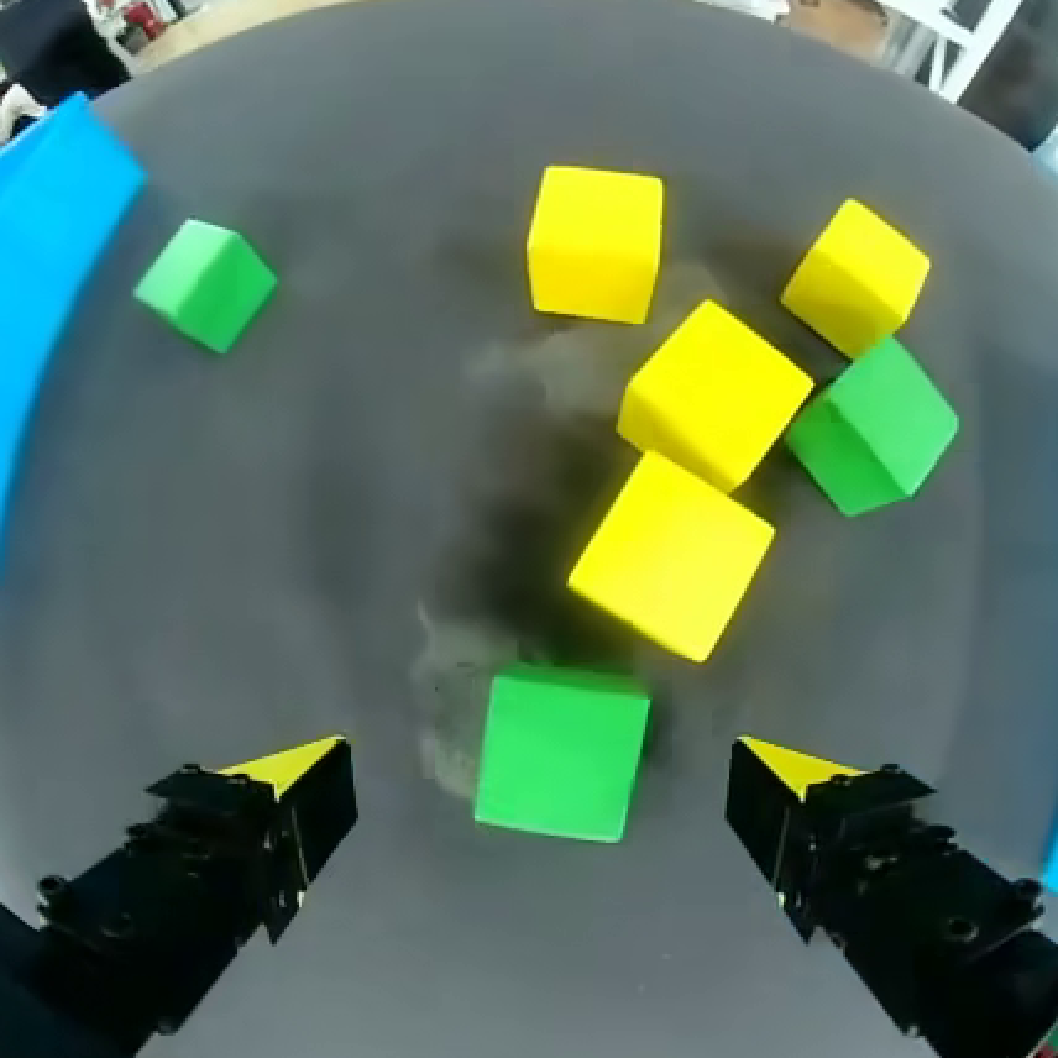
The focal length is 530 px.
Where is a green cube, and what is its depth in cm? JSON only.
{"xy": [562, 755], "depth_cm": 9.1}
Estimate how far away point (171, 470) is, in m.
0.126
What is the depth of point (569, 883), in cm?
11.6
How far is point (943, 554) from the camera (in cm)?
12.0
